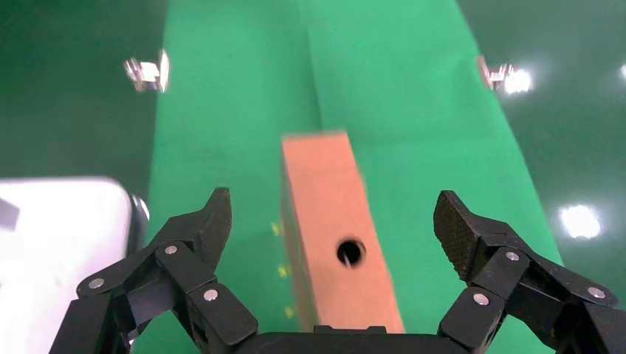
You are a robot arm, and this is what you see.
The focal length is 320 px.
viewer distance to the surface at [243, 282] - 442 millimetres
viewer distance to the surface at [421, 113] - 574 millimetres
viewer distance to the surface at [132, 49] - 621 millimetres
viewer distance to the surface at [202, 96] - 578 millimetres
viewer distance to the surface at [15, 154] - 535 millimetres
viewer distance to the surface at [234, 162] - 524 millimetres
